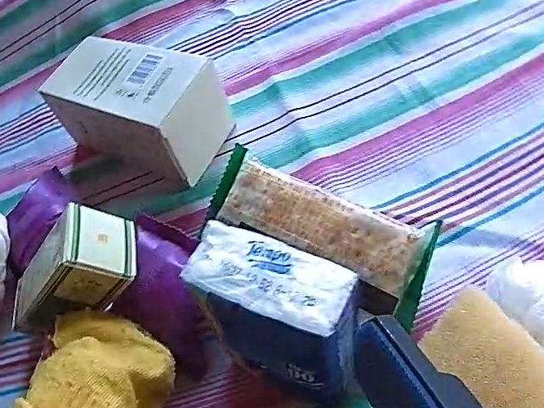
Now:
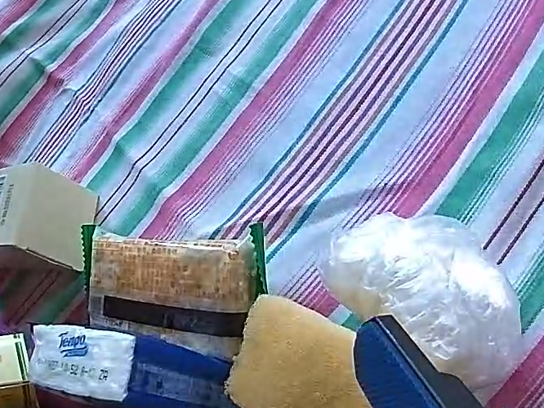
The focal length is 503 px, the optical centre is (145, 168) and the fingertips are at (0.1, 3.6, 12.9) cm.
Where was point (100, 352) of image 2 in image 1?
[308, 278]
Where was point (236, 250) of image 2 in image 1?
[414, 236]
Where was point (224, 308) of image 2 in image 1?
[380, 285]
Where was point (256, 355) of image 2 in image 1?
[451, 337]
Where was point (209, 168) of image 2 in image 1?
[371, 150]
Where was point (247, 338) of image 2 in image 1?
[447, 316]
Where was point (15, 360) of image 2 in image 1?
[121, 248]
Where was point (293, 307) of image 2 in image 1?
[494, 306]
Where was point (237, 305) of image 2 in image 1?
[393, 287]
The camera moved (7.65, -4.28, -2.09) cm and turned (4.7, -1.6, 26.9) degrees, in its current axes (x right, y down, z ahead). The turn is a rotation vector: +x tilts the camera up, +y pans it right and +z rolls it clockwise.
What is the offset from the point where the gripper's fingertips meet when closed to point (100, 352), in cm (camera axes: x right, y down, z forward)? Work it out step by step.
In image 1: (308, 278)
Lens distortion: small
Without the rotation = (308, 278) rotated by (-4.7, 1.6, -26.9) degrees = (368, 230)
Shift in x = 368 − 100 = 268 px
Pixels from centre = 368 − 145 = 223 px
Depth = (focal length × move right − pixels from centre × move ahead) / shift = (503 × 7.65 − 223 × (-2.09)) / 268 = (3847.95 − (-466.07)) / 268 = 4314.02 / 268 = 16.1 cm
Right of the camera ≈ -1.5 cm
Down from the camera ≈ 6.2 cm
From the fingertips = (right, down, depth) − fingertips = (-1.5, 6.2, 16.1) − (0.1, 3.6, 12.9) = (-1.6, 2.6, 3.2) cm
Would the fingertips close on that exact spot? no
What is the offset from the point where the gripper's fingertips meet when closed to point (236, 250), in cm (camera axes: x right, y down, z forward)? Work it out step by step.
In image 1: (414, 236)
Lens distortion: too large to triangulate
Estimated depth ≈ 18.9 cm
Right of the camera = (x − centre x) × depth / focal length = (236 − 145) × 18.9 / 503 = 3.4 cm
Down from the camera = (y − centre y) × depth / focal length = (250 − 168) × 18.9 / 503 = 3.1 cm
From the fingertips = (right, down, depth) − fingertips = (3.4, 3.1, 18.9) − (0.1, 3.6, 12.9) = (3.3, -0.5, 6.0) cm
Would the fingertips close on that exact spot? no
